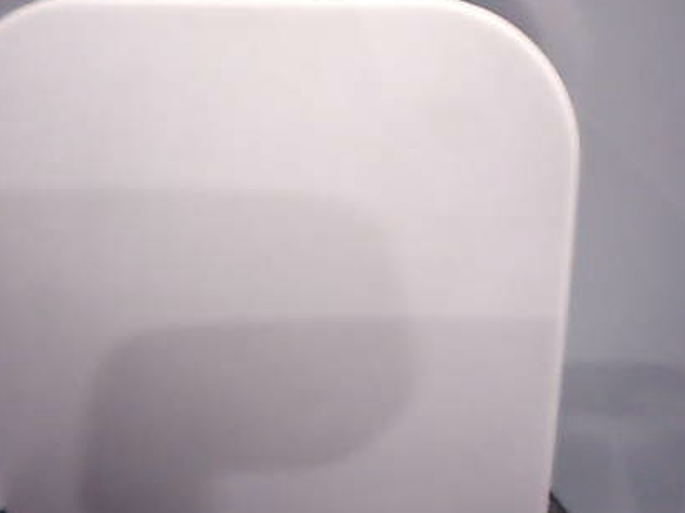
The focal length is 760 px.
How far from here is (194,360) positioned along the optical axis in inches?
3.15

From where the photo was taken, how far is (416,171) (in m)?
0.074

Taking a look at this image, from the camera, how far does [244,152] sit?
0.240 ft

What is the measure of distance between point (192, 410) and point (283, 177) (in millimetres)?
27

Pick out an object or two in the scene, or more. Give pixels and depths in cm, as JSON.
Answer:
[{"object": "whiteboard eraser", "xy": [263, 318], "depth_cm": 7.8}]

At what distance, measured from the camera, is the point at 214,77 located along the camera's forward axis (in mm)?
71

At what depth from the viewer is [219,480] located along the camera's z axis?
0.278 feet

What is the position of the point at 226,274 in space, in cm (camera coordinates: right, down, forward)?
(-1.2, 0.2, 7.7)

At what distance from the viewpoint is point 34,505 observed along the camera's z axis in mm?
85

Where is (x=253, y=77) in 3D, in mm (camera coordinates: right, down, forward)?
(-8, -17, 71)

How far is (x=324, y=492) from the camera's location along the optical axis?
0.278 ft

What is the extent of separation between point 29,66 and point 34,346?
2.9cm

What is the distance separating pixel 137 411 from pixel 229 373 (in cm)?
1.1

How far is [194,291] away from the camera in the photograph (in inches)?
3.05
